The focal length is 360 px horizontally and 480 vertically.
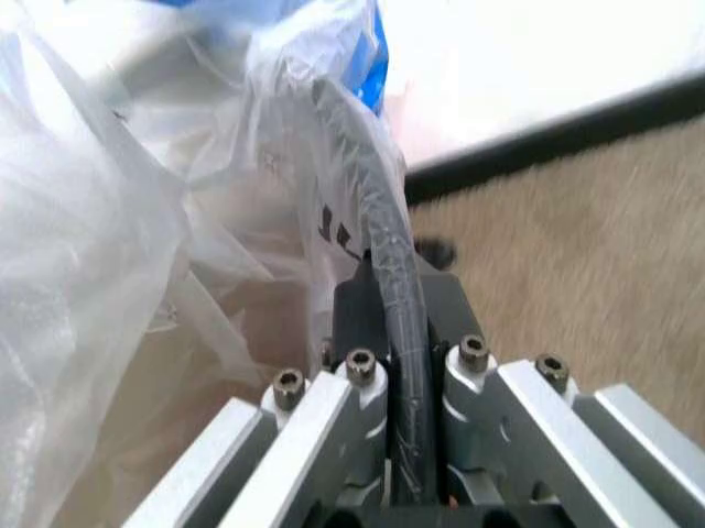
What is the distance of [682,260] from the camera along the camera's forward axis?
0.388m

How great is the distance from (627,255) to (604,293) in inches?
1.91

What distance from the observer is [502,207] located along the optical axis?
47.6cm

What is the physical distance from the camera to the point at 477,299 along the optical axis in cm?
42.9

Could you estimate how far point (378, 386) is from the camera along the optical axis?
0.274 feet

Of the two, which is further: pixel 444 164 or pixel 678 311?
pixel 444 164

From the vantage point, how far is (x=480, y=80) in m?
0.409

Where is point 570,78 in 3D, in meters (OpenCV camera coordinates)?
(0.262, -0.166, 0.418)

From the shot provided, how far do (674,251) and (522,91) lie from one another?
21.4 cm

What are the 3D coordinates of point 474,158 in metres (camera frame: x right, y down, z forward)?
(0.167, -0.106, 0.473)

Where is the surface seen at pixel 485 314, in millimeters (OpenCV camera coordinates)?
(160, 42, 418)

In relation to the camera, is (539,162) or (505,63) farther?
(539,162)

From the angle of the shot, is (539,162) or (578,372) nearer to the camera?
(578,372)

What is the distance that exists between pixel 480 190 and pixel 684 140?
252mm

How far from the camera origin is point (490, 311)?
0.418 metres

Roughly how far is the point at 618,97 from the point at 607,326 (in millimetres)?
223

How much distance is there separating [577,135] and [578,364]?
23.3 centimetres

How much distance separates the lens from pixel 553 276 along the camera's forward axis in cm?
41.7

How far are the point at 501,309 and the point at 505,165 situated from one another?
158 millimetres

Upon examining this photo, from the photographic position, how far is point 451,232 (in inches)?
18.85

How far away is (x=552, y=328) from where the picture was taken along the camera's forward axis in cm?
39.2
